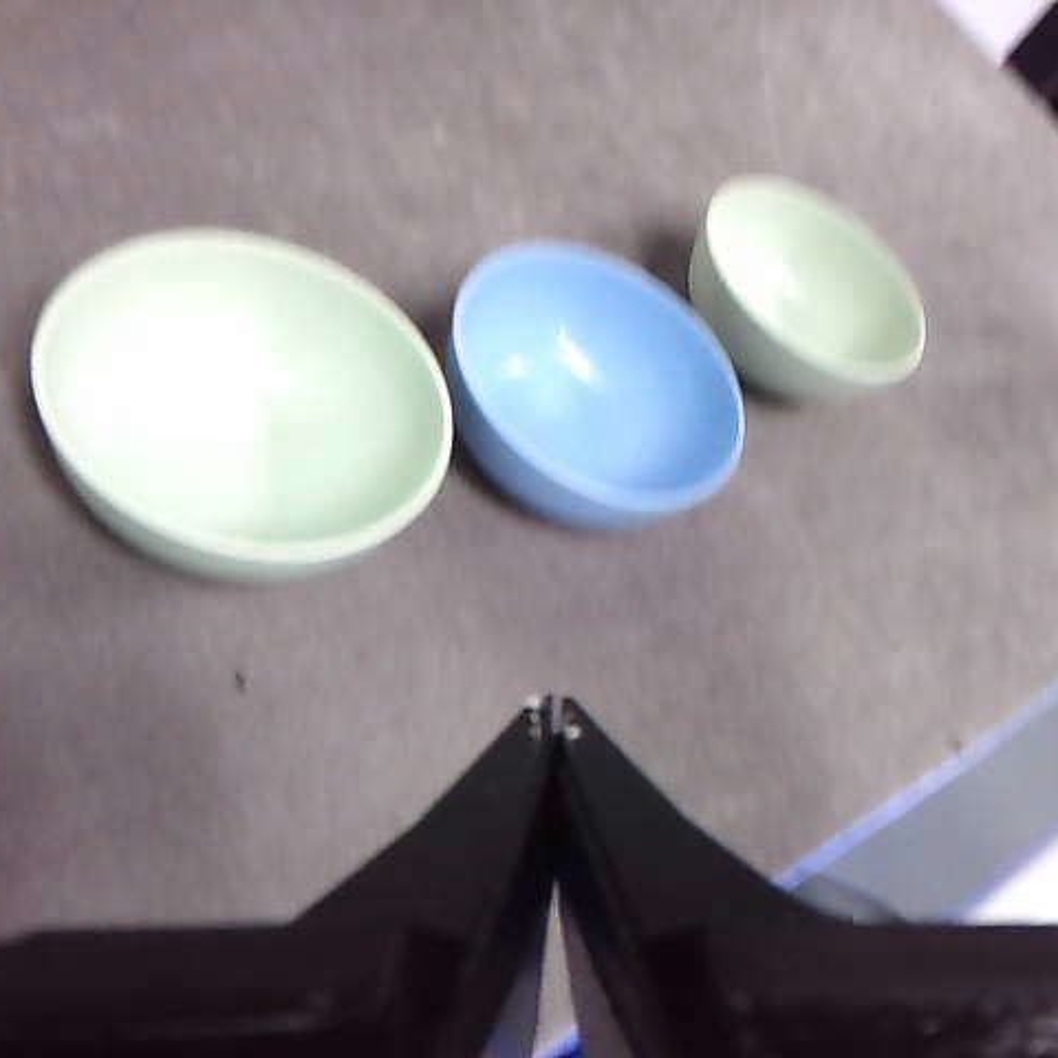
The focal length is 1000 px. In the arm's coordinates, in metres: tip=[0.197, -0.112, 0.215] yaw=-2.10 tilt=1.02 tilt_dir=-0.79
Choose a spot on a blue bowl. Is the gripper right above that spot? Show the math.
Blue bowl: pixel (596, 397)
Where the gripper would land: (272, 1009)
Gap right in the image ≈ 0.108 m
Gap up in the image ≈ 0.271 m
Image right, in the arm's axes = (cos(yaw), sin(yaw)) = (cos(-2.10), sin(-2.10)) = (-0.505, -0.863)
Image up, in the arm's axes = (-sin(yaw), cos(yaw)) = (0.863, -0.505)
Move = gap right * image right + gap up * image up = 0.108 * (-0.505, -0.863) + 0.271 * (0.863, -0.505) = (0.179, -0.230) m
New position = tip + move = (0.197, -0.112) + (0.179, -0.230) = (0.376, -0.342) m
Length of the move = sqrt(0.179^2 + (-0.230)^2) = 0.291 m
Lined up (within 0.02 m)? 0.291 >= 0.02, so no
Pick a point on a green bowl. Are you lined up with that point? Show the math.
Green bowl: pixel (243, 406)
Where the gripper would land: (272, 1009)
Gap right in the image ≈ -0.048 m
Gap up in the image ≈ 0.212 m
Image right, in the arm's axes = (cos(yaw), sin(yaw)) = (cos(-2.10), sin(-2.10)) = (-0.505, -0.863)
Image up, in the arm's axes = (-sin(yaw), cos(yaw)) = (0.863, -0.505)
Move = gap right * image right + gap up * image up = -0.048 * (-0.505, -0.863) + 0.212 * (0.863, -0.505) = (0.207, -0.066) m
New position = tip + move = (0.197, -0.112) + (0.207, -0.066) = (0.404, -0.178) m
Length of the move = sqrt(0.207^2 + (-0.066)^2) = 0.217 m
Lined up (within 0.02 m)? 0.217 >= 0.02, so no
